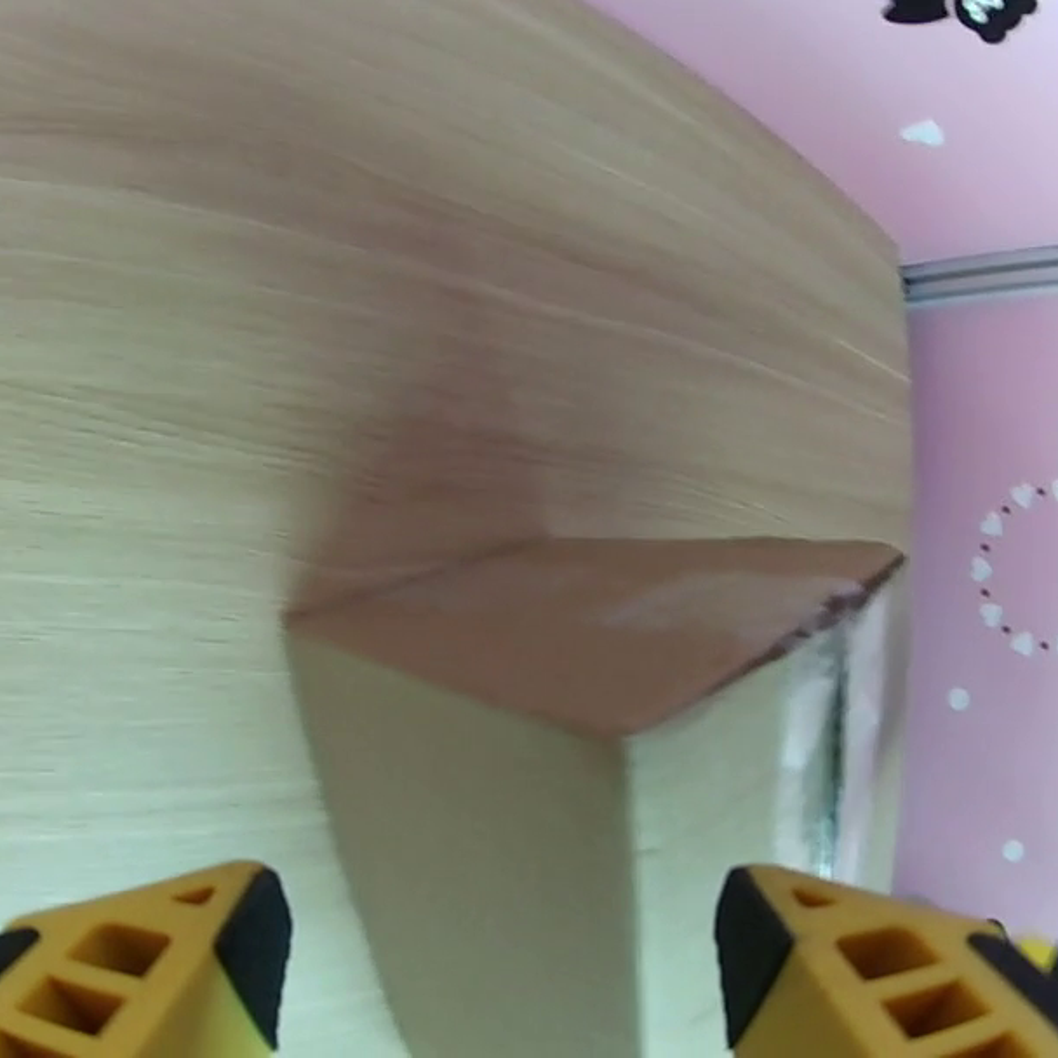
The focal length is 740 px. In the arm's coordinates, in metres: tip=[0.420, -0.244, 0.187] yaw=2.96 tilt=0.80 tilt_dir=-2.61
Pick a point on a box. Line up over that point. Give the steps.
Box: at (561, 733)
Where the gripper would land: (183, 687)
Gap right in the image ≈ 0.034 m
Gap up in the image ≈ 0.013 m (measured in the arm's xy plane; from this camera angle, the point appears below the landing spot)
Image right, in the arm's axes = (cos(yaw), sin(yaw)) = (cos(2.96), sin(2.96)) = (-0.984, 0.181)
Image up, in the arm's axes = (-sin(yaw), cos(yaw)) = (-0.181, -0.984)
Move = gap right * image right + gap up * image up = 0.034 * (-0.984, 0.181) + 0.013 * (-0.181, -0.984) = (-0.036, -0.007) m
New position = tip + move = (0.420, -0.244) + (-0.036, -0.007) = (0.384, -0.251) m
Length of the move = sqrt((-0.036)^2 + (-0.007)^2) = 0.037 m
Already lined up (within 0.02 m)? 0.037 >= 0.02, so no
